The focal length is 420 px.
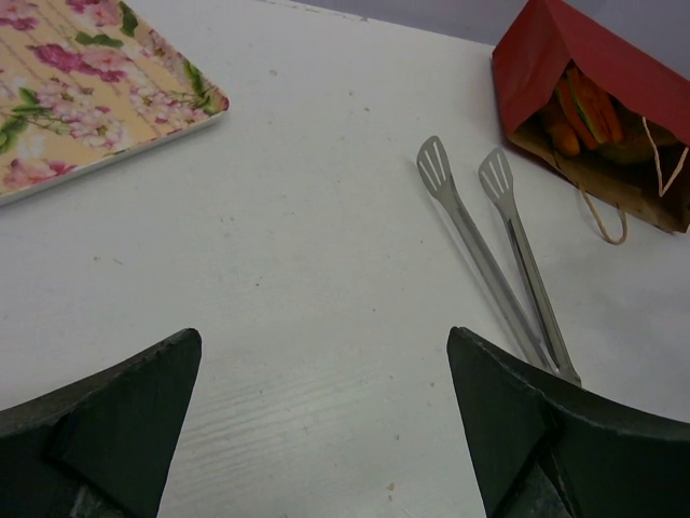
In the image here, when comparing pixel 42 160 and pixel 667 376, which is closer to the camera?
pixel 42 160

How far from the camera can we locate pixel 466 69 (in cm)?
63.8

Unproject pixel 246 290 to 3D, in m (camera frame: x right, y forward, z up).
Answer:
(-0.073, 0.290, -0.019)

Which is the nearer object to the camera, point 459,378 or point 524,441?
point 524,441

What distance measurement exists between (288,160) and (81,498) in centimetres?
32.9

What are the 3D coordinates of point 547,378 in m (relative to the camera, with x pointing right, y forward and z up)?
(0.045, 0.097, -0.027)

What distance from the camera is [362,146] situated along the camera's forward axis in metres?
0.432

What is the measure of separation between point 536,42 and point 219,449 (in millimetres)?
607

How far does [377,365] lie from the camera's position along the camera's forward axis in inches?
11.75

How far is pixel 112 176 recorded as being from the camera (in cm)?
29.8

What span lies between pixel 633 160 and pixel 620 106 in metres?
0.120

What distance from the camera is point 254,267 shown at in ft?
0.995

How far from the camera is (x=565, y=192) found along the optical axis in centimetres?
54.8

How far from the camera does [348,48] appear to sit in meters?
0.533

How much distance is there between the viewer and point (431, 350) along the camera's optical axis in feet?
1.063

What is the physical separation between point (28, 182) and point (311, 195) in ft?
0.651

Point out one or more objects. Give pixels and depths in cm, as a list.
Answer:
- bag [603, 65]: 51.0 cm

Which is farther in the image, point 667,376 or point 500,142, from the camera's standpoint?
point 500,142
